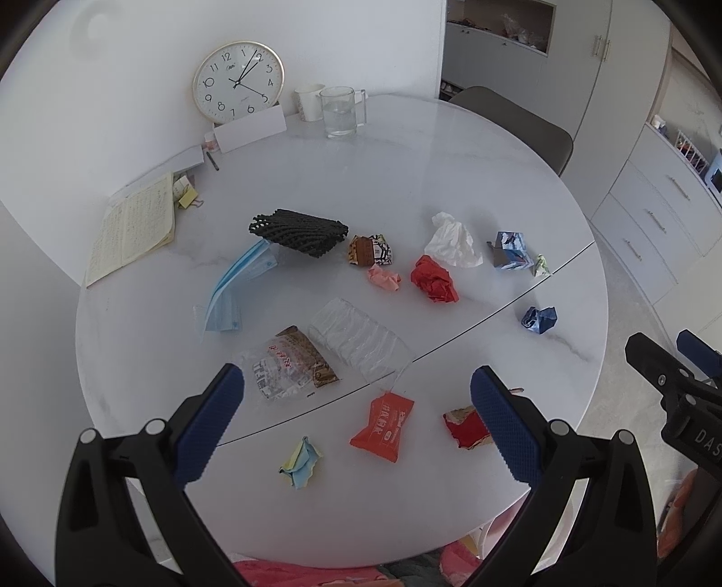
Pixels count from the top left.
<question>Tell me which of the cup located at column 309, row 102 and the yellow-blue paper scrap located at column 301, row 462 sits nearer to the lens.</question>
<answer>yellow-blue paper scrap</answer>
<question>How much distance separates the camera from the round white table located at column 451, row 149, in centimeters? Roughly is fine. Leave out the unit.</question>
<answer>58</answer>
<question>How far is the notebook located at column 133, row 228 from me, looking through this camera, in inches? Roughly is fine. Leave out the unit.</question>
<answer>19</answer>
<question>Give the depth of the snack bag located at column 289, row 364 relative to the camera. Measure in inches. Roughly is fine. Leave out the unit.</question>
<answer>13</answer>
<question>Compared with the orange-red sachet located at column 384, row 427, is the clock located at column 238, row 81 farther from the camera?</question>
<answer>yes</answer>
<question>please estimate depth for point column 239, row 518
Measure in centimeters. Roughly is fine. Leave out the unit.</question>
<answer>24</answer>
